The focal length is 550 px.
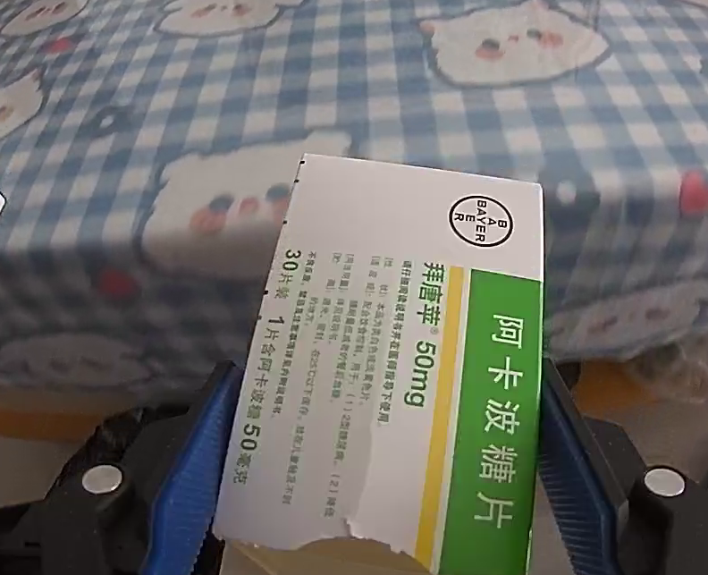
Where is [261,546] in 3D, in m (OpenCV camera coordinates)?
(-0.017, 0.047, 0.092)

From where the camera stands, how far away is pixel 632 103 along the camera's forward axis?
9.03 inches

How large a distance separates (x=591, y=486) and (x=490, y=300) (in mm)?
46

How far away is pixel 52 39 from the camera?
347 mm

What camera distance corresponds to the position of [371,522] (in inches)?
3.58

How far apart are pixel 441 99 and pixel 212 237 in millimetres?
121

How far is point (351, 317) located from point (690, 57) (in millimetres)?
266

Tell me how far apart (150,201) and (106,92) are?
4.31 inches

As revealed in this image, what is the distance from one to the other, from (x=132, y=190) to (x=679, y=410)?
2.068ft

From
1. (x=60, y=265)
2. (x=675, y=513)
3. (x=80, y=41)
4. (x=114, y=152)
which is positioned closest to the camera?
(x=675, y=513)

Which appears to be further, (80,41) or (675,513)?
(80,41)

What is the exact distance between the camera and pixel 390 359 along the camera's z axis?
10.6cm

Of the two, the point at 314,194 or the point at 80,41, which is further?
the point at 80,41

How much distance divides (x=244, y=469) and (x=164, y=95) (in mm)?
239

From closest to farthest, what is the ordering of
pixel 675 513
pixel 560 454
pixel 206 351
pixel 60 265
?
1. pixel 675 513
2. pixel 560 454
3. pixel 60 265
4. pixel 206 351

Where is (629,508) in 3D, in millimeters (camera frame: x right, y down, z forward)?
(40, 34, 71)

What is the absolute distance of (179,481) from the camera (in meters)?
0.079

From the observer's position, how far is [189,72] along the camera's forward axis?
11.18 inches

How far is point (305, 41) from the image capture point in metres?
0.286

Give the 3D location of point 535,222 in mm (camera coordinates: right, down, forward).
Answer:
(41, -14, 120)

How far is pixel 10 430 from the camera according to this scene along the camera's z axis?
1.667ft

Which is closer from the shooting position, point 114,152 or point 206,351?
point 114,152

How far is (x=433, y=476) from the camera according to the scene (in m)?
0.095
